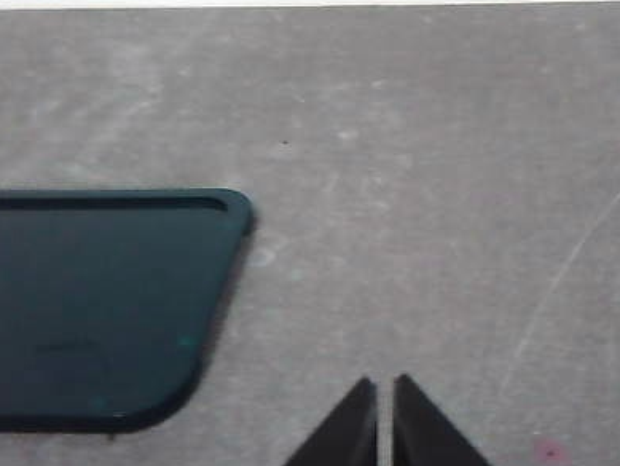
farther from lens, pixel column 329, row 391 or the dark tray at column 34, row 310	dark tray at column 34, row 310
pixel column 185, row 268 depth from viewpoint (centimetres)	35.1
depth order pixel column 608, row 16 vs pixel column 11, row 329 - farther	pixel column 608, row 16
